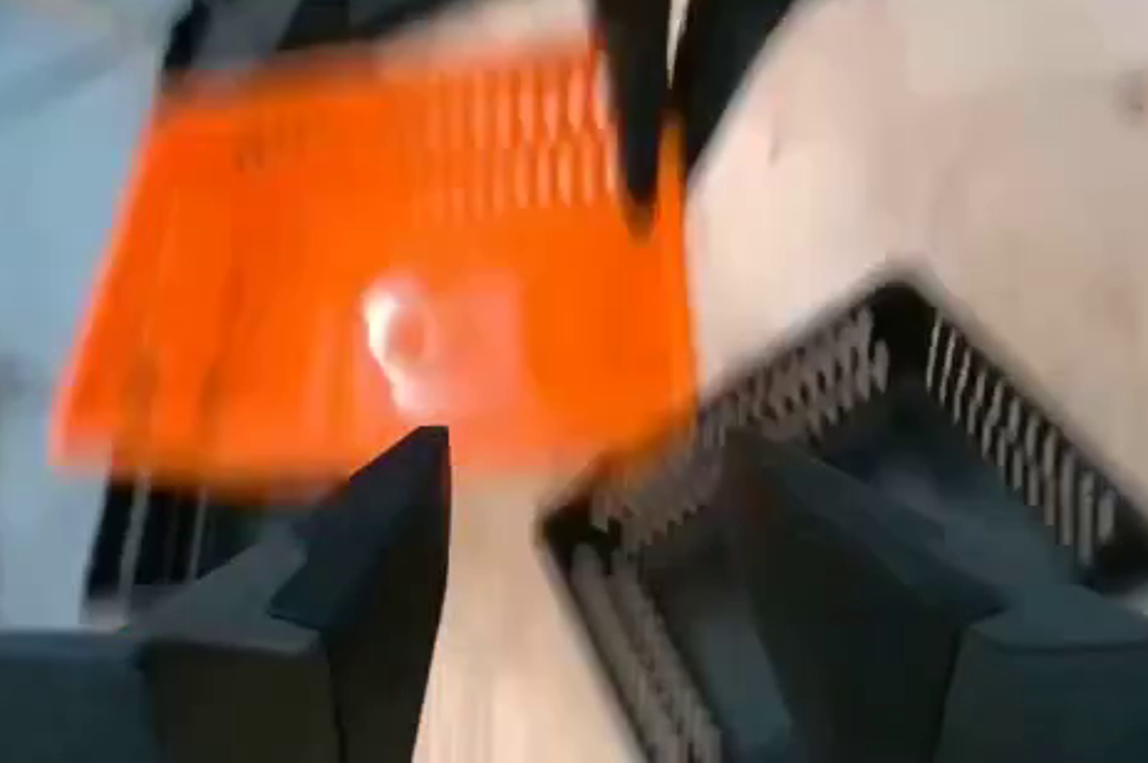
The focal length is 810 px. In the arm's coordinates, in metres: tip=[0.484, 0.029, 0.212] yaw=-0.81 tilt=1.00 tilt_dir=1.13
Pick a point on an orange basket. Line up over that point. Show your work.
Orange basket: at (385, 276)
Where the gripper would land: (856, 670)
Offset right in the image ≈ -0.099 m
Offset up in the image ≈ 0.109 m
Image right, in the arm's axes = (cos(yaw), sin(yaw)) = (cos(-0.81), sin(-0.81)) = (0.689, -0.724)
Image up, in the arm's axes = (-sin(yaw), cos(yaw)) = (0.724, 0.689)
Move = offset right × image right + offset up × image up = -0.099 × (0.689, -0.724) + 0.109 × (0.724, 0.689) = (0.011, 0.147) m
Target = tip + move = (0.484, 0.029) + (0.011, 0.147) = (0.495, 0.176) m
Length of the move = √(0.011² + 0.147²) = 0.147 m
Lined up already (within 0.02 m)? 0.147 ≥ 0.02, so no
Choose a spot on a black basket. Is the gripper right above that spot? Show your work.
Black basket: at (886, 392)
Where the gripper would land: (856, 670)
Offset right in the image ≈ 0.032 m
Offset up in the image ≈ 0.091 m
Image right, in the arm's axes = (cos(yaw), sin(yaw)) = (cos(-0.81), sin(-0.81)) = (0.689, -0.724)
Image up, in the arm's axes = (-sin(yaw), cos(yaw)) = (0.724, 0.689)
Move = offset right × image right + offset up × image up = 0.032 × (0.689, -0.724) + 0.091 × (0.724, 0.689) = (0.088, 0.040) m
Target = tip + move = (0.484, 0.029) + (0.088, 0.040) = (0.572, 0.069) m
Length of the move = √(0.088² + 0.040²) = 0.097 m
Lined up (within 0.02 m)? 0.097 ≥ 0.02, so no
